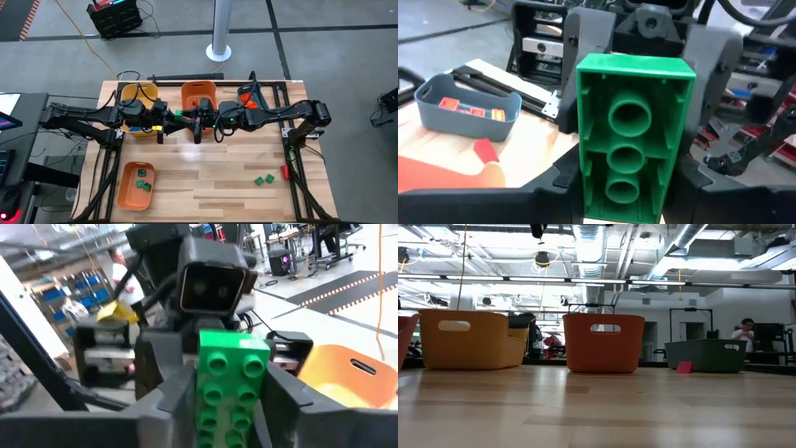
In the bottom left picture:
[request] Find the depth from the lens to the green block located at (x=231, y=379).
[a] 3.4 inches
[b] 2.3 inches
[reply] [a]
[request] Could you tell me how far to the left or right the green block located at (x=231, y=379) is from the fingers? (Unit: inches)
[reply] Right by 0.1 inches.
